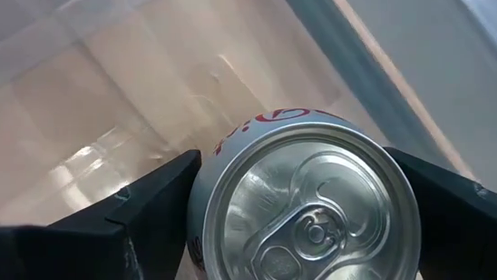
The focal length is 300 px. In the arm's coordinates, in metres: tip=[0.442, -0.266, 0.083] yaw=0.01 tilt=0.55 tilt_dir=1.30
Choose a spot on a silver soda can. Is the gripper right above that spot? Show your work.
Silver soda can: pixel (308, 198)
Where the gripper would land: (297, 166)
Gap right in the picture ≈ -0.004 m
Gap up in the picture ≈ -0.009 m
Picture right, in the arm's axes = (cos(yaw), sin(yaw)) = (cos(0.01), sin(0.01)) = (1.000, 0.010)
Picture up, in the arm's axes = (-sin(yaw), cos(yaw)) = (-0.010, 1.000)
Move = gap right · picture right + gap up · picture up = -0.004 · (1.000, 0.010) + (-0.009) · (-0.010, 1.000) = (-0.004, -0.009) m
Target = tip + move = (0.442, -0.266) + (-0.004, -0.009) = (0.438, -0.275) m
Length of the move = √((-0.004)² + (-0.009)²) = 0.010 m
Lined up (within 0.02 m)? 0.010 < 0.02, so yes
